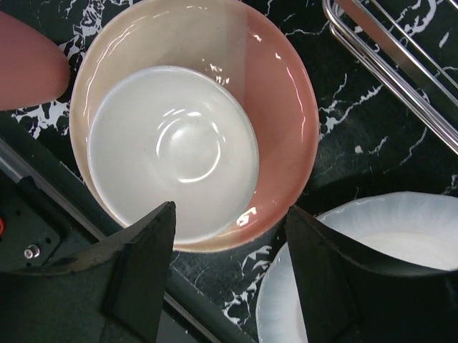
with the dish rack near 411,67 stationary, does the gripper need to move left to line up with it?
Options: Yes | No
No
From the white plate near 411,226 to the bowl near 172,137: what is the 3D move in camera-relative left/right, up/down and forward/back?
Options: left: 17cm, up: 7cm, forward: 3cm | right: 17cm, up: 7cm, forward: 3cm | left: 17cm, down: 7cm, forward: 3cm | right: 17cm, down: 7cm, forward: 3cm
left: 17cm, up: 7cm, forward: 3cm
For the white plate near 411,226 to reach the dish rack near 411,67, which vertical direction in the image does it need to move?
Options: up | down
up
